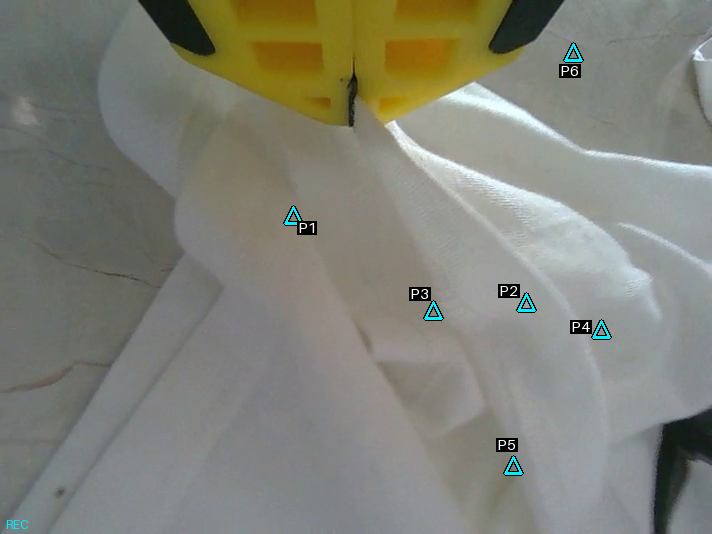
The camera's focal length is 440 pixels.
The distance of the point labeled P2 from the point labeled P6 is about 5.7 inches.
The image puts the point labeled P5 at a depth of 4.9 inches.
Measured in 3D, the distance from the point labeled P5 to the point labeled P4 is 2.1 inches.
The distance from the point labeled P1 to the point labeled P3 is 1.8 inches.
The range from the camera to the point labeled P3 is 4.6 inches.
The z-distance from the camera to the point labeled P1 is 4.5 inches.
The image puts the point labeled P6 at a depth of 7.8 inches.
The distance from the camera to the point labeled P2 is 4.7 inches.
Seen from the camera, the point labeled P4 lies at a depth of 5.5 inches.
